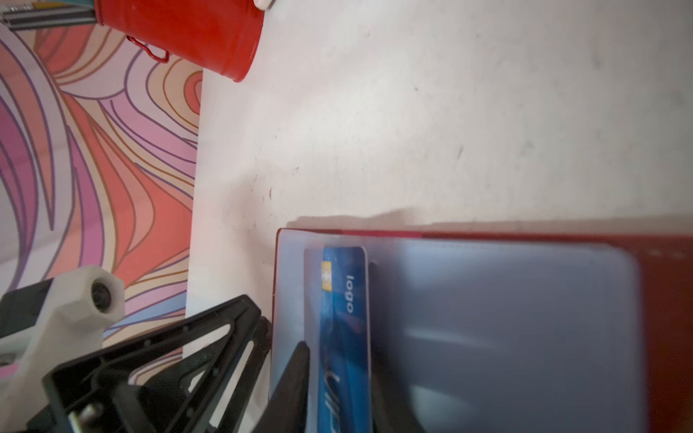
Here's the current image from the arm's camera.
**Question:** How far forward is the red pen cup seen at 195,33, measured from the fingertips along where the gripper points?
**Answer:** 19.5 centimetres

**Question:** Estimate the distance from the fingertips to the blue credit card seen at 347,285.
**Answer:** 2.9 centimetres

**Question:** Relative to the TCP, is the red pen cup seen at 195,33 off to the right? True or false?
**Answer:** False

